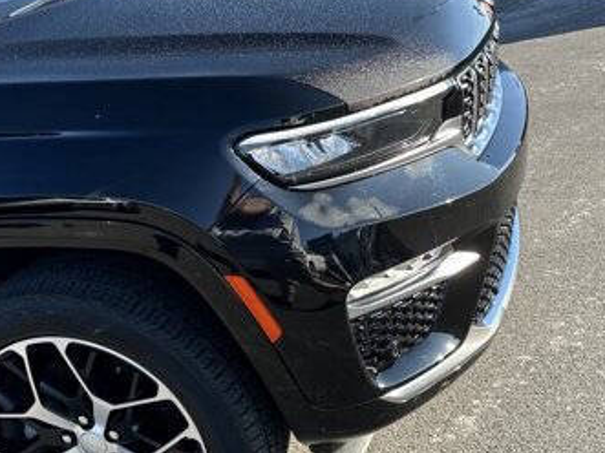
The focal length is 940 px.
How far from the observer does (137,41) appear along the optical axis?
7.96ft

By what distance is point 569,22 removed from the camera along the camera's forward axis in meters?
8.59

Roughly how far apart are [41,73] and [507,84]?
1.53 m

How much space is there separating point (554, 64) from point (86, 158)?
225 inches

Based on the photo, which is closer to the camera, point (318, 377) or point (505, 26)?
point (318, 377)

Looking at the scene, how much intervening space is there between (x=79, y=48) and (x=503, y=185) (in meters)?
1.16

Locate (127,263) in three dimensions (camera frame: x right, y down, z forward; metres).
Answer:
(-0.42, 0.09, 2.24)

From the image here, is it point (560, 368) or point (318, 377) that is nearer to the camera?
point (318, 377)

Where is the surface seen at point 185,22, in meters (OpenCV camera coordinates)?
(-0.32, -0.56, 2.57)

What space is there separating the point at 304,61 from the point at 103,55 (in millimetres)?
521

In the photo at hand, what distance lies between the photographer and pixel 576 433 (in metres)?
2.84

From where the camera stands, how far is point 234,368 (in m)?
2.20

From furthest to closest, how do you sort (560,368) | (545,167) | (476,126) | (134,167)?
(545,167) → (560,368) → (476,126) → (134,167)

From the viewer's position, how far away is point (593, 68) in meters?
6.90

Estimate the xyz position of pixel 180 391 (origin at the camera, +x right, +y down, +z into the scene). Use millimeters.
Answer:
(-288, 388, 2187)

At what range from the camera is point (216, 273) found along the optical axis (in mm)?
2060

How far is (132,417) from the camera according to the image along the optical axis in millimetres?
2326

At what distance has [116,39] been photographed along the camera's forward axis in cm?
247

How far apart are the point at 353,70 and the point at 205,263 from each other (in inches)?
22.4

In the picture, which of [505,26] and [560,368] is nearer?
[560,368]

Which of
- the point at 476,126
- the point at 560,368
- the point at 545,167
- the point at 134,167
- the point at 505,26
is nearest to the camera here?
the point at 134,167

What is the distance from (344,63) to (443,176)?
0.36m

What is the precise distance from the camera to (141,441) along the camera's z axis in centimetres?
235
